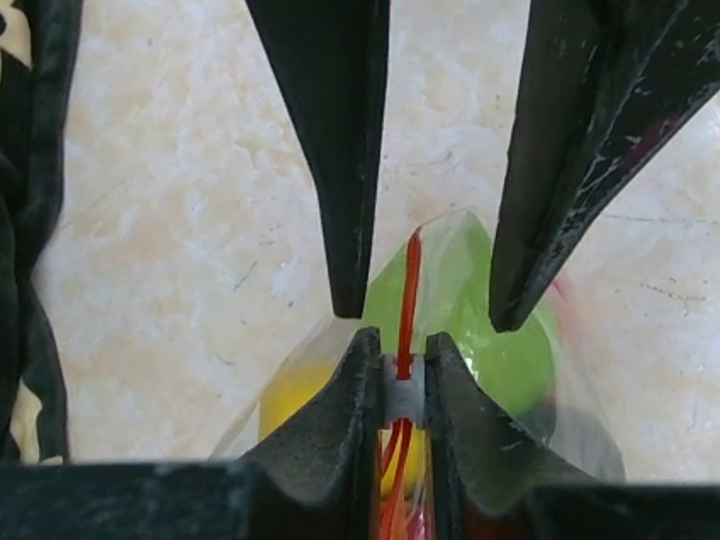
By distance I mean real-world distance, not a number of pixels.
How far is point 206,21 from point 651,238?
342mm

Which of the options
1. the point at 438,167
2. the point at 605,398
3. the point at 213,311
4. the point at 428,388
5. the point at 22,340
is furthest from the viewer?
the point at 22,340

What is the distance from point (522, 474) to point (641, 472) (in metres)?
0.290

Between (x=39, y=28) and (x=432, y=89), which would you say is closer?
(x=432, y=89)

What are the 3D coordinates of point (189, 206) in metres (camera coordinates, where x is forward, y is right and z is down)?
(0.464, -0.116, -0.044)

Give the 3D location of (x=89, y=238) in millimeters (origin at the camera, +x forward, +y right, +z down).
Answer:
(495, -196, -23)

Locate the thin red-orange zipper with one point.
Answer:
(411, 257)

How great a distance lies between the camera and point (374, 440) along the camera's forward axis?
0.109 metres

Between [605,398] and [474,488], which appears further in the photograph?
[605,398]

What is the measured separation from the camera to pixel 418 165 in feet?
1.309

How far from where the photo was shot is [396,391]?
131mm

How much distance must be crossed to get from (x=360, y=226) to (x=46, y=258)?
1.497ft

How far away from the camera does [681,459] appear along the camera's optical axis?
0.317 m

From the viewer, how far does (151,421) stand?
44.8 centimetres

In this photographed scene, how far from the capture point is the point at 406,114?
407 millimetres

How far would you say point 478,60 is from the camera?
1.292ft

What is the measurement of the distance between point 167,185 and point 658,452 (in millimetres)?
355

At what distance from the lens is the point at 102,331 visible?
0.477 meters
